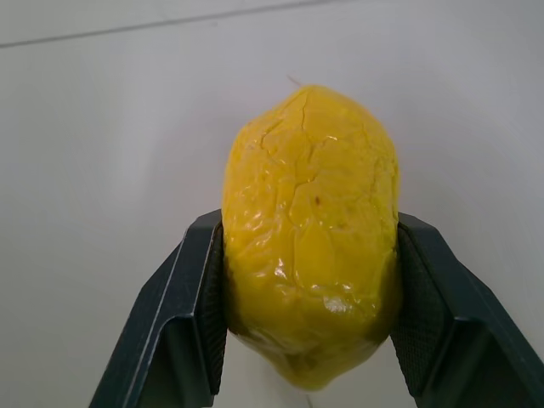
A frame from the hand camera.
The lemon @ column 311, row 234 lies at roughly 0.07m from the camera.
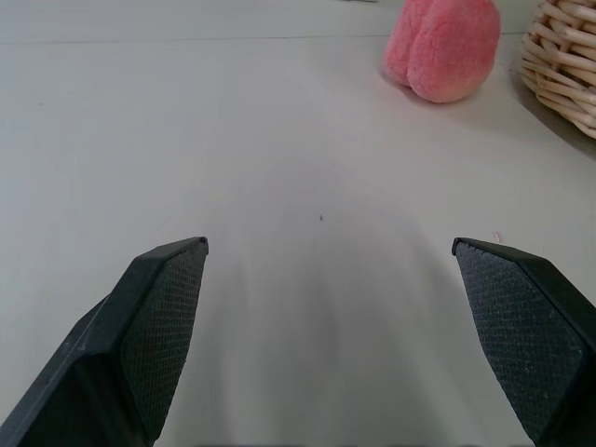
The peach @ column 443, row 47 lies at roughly 0.20m from the camera.
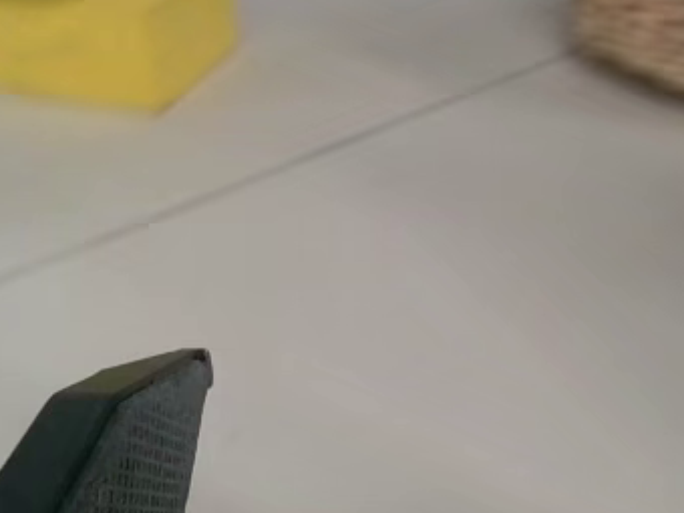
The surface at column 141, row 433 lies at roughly 0.08m from the camera.
